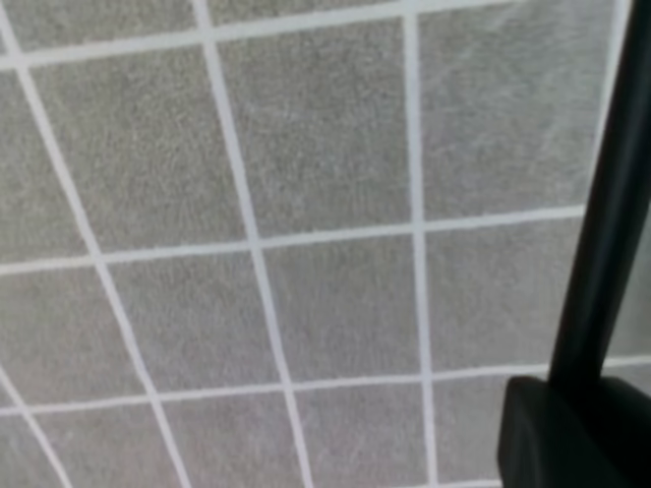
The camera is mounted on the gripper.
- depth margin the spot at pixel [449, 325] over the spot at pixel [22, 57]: 1.2 inches
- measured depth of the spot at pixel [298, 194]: 5.1 inches
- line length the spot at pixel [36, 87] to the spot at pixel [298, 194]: 2.2 inches
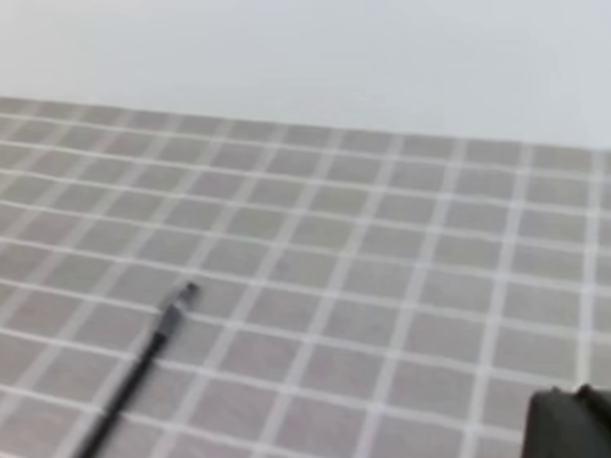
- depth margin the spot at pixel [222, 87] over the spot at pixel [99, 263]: 4.8 inches
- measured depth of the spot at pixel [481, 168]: 20.2 inches
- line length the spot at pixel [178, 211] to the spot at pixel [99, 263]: 2.6 inches
